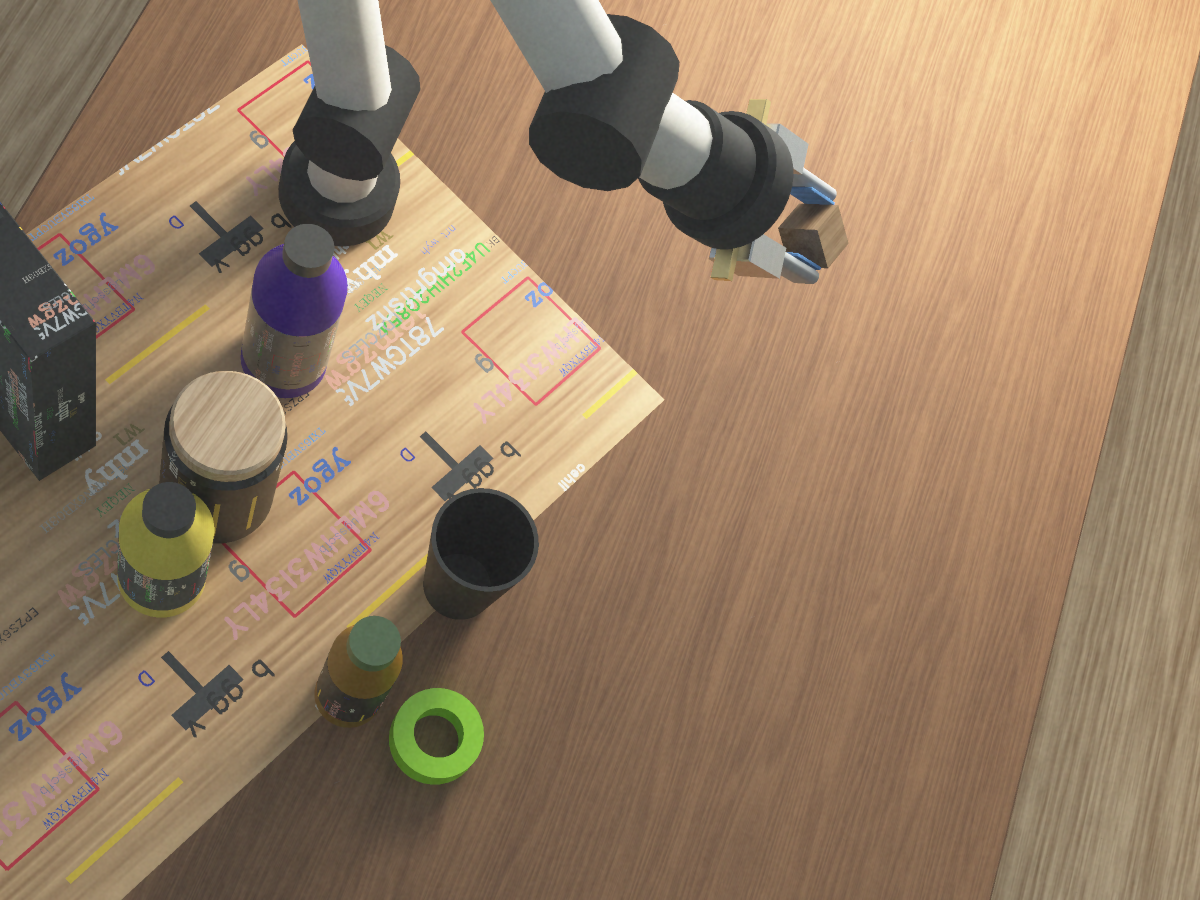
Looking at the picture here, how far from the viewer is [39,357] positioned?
3.261 ft

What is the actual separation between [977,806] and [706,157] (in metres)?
0.510

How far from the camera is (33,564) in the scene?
113.1 cm

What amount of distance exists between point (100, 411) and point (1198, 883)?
5.108ft

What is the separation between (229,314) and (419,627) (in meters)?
0.254

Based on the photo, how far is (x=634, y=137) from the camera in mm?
924

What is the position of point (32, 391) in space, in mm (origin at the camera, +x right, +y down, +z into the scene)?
(-324, -33, 1026)

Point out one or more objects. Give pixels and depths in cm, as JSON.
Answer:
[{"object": "bottle", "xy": [359, 672], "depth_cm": 105.3}]

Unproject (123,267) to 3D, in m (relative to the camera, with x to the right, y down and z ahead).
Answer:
(-0.324, -0.124, 1.224)

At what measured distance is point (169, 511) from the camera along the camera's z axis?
1035mm

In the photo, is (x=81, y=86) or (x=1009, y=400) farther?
(x=81, y=86)

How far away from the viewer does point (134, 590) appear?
1104mm

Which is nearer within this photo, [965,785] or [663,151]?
[663,151]

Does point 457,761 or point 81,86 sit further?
point 81,86

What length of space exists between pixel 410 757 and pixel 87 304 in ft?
1.234

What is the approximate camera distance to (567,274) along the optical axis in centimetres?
131.0

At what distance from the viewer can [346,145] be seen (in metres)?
1.161

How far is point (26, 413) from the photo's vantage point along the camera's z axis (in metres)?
1.070
